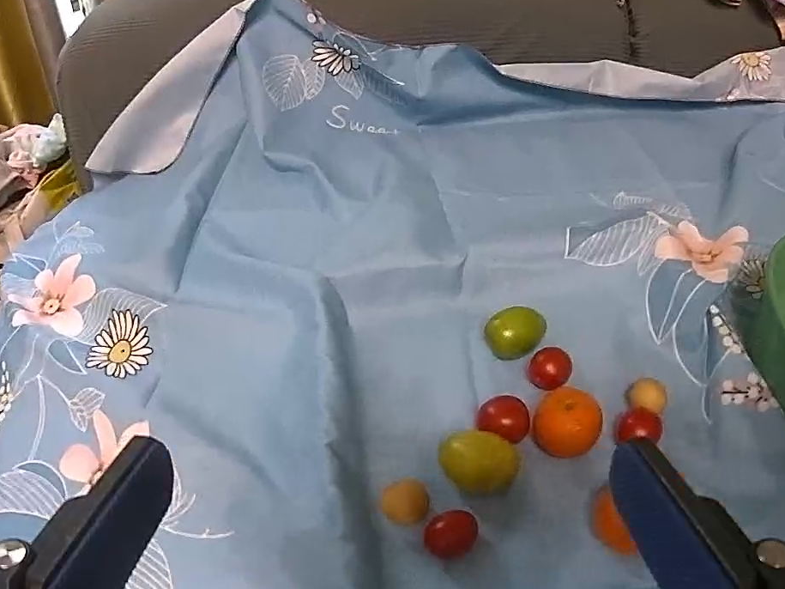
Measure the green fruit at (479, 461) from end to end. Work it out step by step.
Real size: about 4.4 cm
Edges: (439, 461), (519, 461)
Size in pixels = 519 - 439 = 80 px
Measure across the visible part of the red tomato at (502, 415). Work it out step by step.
Real size: about 3.2 cm
Edges: (480, 406), (530, 426)
Size in pixels = sqrt((530 - 480)^2 + (426 - 406)^2) = 54 px
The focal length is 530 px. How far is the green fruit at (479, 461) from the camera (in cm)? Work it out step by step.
Depth = focal length * real size / size in pixels = 530 * 4.4 / 80 = 29.1 cm
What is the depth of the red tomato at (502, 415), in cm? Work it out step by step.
Depth = focal length * real size / size in pixels = 530 * 3.2 / 54 = 31.4 cm
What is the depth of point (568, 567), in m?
0.243
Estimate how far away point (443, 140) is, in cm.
57.1
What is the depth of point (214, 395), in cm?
33.4
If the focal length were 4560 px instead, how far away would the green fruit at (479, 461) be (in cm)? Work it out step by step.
Depth = focal length * real size / size in pixels = 4560 * 4.4 / 80 = 250.8 cm
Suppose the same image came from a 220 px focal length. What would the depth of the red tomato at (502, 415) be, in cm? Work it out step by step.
Depth = focal length * real size / size in pixels = 220 * 3.2 / 54 = 13.0 cm
